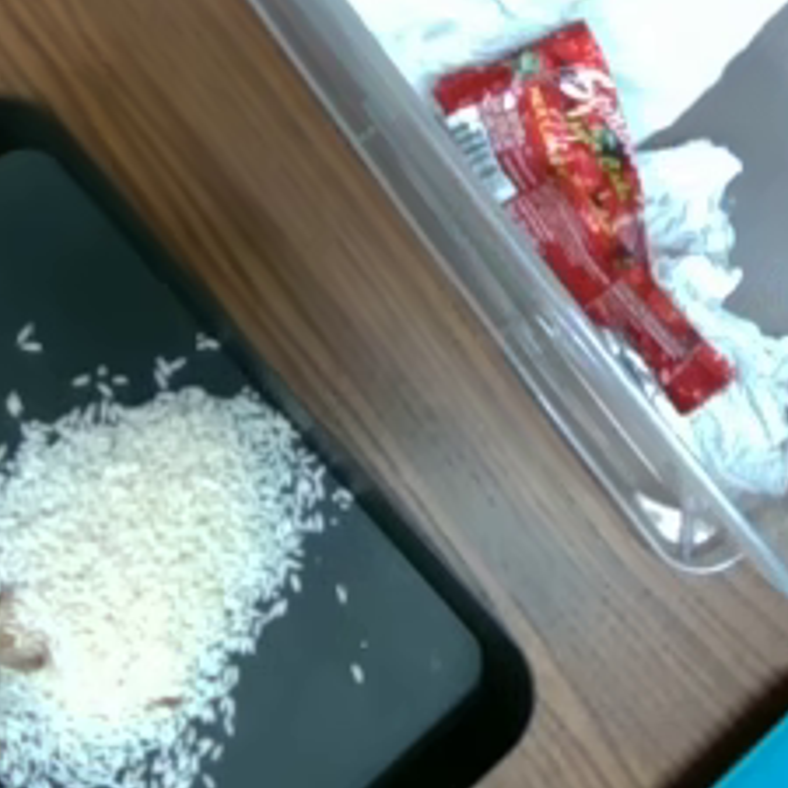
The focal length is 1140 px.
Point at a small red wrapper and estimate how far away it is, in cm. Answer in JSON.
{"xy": [530, 110], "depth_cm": 37.9}
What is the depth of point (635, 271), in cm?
38.2
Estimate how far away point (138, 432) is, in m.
0.388
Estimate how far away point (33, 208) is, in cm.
38.4
